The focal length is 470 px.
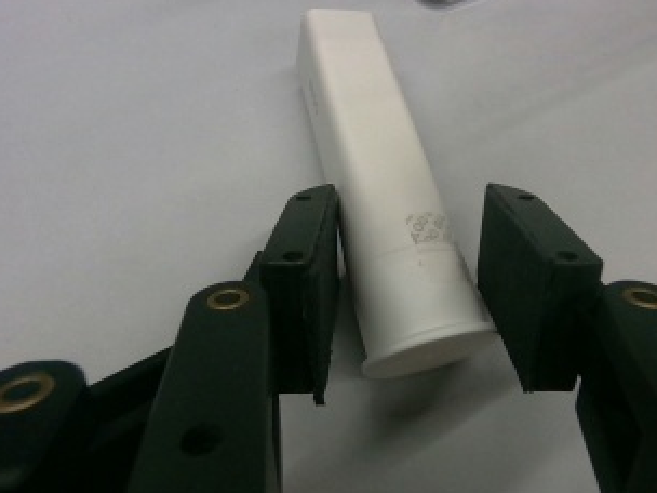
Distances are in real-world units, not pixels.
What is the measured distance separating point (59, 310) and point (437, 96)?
113 millimetres

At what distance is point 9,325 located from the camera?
0.115 metres

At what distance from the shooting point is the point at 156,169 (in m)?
0.131

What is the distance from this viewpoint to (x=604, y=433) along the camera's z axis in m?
0.058

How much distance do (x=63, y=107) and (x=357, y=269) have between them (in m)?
0.107

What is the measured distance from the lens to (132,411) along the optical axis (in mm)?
64

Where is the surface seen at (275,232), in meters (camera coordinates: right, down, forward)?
(-0.008, -0.002, 0.079)

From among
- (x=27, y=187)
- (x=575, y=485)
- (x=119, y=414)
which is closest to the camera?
(x=119, y=414)

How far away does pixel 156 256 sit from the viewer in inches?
4.71

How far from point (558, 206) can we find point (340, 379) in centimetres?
7.1

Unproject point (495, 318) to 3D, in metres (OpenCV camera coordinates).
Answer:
(0.031, 0.013, 0.083)

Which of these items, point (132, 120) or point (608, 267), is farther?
point (132, 120)

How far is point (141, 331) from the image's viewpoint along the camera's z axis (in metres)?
0.112

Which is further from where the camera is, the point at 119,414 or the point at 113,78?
the point at 113,78

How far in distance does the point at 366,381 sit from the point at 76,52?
0.435ft

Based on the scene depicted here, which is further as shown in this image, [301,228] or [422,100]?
[422,100]

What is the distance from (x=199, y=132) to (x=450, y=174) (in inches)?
2.77

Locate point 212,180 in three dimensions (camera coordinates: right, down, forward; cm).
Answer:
(-3.0, -1.7, 12.8)

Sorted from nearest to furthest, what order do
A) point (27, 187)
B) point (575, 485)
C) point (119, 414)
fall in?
point (119, 414) < point (575, 485) < point (27, 187)

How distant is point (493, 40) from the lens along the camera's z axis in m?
0.144

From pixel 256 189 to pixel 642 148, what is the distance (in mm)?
108

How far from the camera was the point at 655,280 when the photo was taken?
0.106m

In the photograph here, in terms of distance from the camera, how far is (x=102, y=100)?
14.3cm
